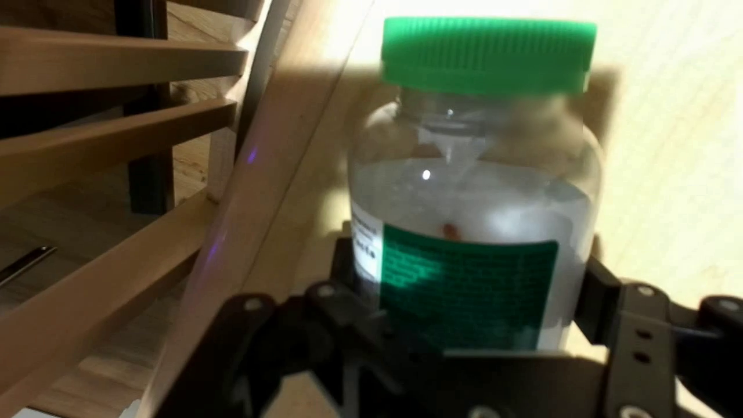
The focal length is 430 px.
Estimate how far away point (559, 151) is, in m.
0.117
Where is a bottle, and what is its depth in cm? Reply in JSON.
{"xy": [476, 155], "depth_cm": 11.4}
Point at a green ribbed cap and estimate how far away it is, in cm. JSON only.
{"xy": [465, 56], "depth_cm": 10.6}
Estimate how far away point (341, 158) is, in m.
0.190
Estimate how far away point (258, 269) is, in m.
0.209
